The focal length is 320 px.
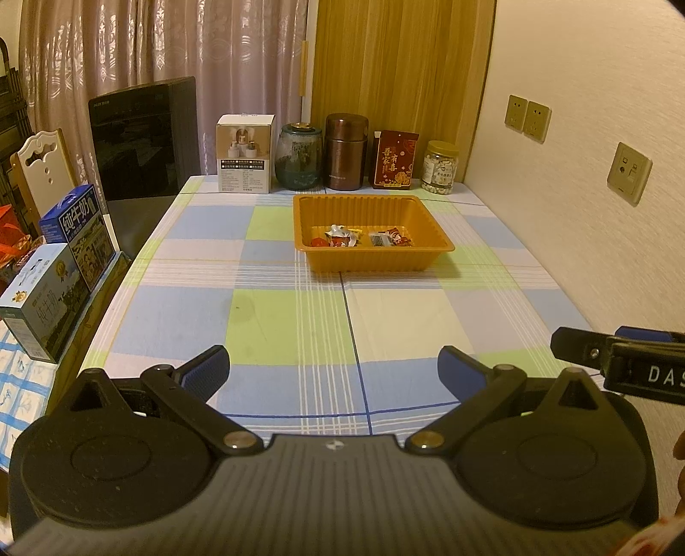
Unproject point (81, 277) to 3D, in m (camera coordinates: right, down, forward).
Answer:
(-0.751, 0.022, 0.736)

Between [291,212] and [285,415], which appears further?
[291,212]

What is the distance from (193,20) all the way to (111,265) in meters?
1.260

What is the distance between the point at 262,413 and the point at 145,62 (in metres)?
1.722

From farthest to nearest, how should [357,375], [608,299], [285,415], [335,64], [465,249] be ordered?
[335,64] → [465,249] → [608,299] → [357,375] → [285,415]

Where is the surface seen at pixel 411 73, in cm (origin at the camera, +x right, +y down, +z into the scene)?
(21.1, -53.7, 73.7)

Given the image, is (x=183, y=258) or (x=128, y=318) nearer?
(x=128, y=318)

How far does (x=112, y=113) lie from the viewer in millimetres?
728

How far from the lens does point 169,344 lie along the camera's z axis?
38.9 cm

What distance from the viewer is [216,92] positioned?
1389 mm

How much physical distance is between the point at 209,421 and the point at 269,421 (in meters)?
0.294

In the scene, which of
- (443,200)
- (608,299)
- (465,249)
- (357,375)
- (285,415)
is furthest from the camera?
(443,200)

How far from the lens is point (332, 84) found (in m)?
0.742

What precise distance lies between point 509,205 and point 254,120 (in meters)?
0.678

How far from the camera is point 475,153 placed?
87.9 cm

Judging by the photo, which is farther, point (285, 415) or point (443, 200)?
point (443, 200)

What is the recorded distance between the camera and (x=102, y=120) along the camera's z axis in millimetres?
734

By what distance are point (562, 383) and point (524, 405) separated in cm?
1.5

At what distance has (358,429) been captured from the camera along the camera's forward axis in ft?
1.066

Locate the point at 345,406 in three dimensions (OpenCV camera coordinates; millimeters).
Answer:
(13, 158, 349)

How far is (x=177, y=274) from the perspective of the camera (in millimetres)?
507

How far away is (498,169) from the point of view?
77.3cm

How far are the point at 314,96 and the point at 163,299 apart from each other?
2.058 ft
